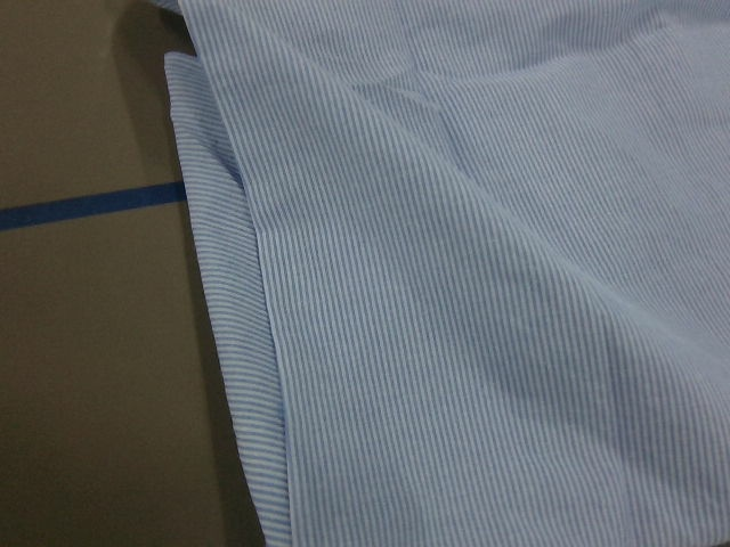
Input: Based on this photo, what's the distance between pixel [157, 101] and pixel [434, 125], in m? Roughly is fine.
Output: 0.12 metres
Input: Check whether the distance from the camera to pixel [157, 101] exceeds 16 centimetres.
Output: yes
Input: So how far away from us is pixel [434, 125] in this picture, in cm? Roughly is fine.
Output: 23 centimetres
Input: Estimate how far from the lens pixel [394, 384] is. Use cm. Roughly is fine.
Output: 19 centimetres
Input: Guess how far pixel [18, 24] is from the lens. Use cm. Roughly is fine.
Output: 23 centimetres
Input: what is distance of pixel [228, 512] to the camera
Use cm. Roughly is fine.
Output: 19 centimetres
